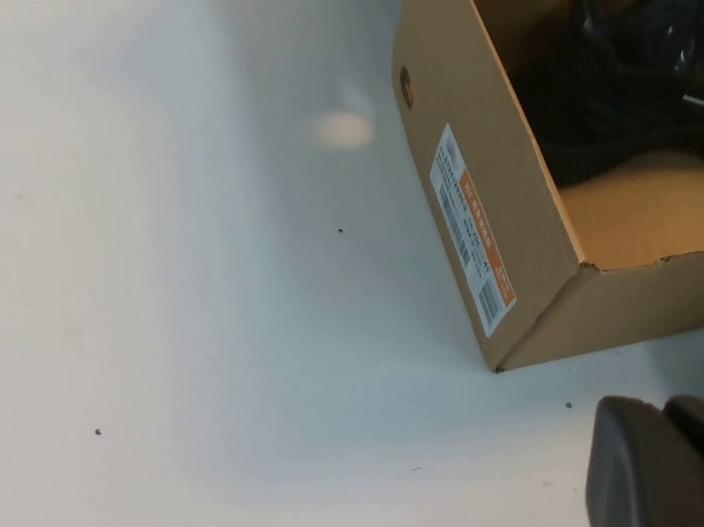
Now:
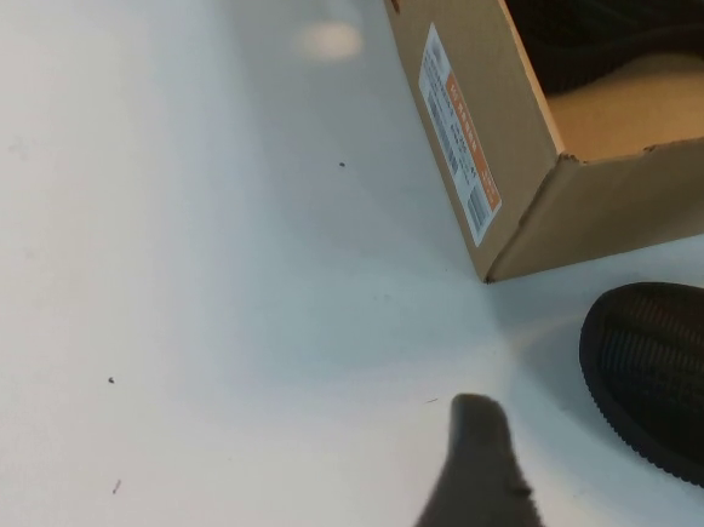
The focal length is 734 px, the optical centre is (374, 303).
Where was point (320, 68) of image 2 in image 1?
[333, 156]
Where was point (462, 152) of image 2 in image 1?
[474, 245]
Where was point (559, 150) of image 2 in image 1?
[580, 259]
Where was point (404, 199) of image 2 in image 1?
[414, 286]
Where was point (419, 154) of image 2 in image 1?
[429, 242]
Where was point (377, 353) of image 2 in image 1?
[388, 441]
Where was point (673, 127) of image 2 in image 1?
[672, 222]
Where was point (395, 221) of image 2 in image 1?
[406, 308]
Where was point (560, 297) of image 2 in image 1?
[567, 387]
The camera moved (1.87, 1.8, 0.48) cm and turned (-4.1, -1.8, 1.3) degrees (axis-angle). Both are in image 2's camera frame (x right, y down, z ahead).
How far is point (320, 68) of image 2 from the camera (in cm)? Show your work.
In image 1: (333, 156)
Lens distortion: small
With the camera's turn undone = (333, 156) rotated by (4.1, 1.8, -1.3) degrees = (352, 101)
Shift in y = 101 - 68 = 33 px
Pixels from centre = 101 - 303 = -202 px
Depth = (focal length * move down - pixels from centre * move ahead) / shift = (734 * 1.8 - (-202) * 0.48) / 33 = (1321.2 - (-96.96)) / 33 = 1418.16 / 33 = 43.0 cm
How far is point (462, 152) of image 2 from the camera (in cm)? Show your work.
In image 1: (474, 245)
Lens distortion: small
With the camera's turn undone = (474, 245) rotated by (4.1, 1.8, -1.3) degrees = (497, 189)
Shift in y = 189 - 152 = 37 px
Pixels from centre = 189 - 303 = -114 px
Depth = (focal length * move down - pixels from centre * move ahead) / shift = (734 * 1.8 - (-114) * 0.48) / 37 = (1321.2 - (-54.72)) / 37 = 1375.92 / 37 = 37.2 cm
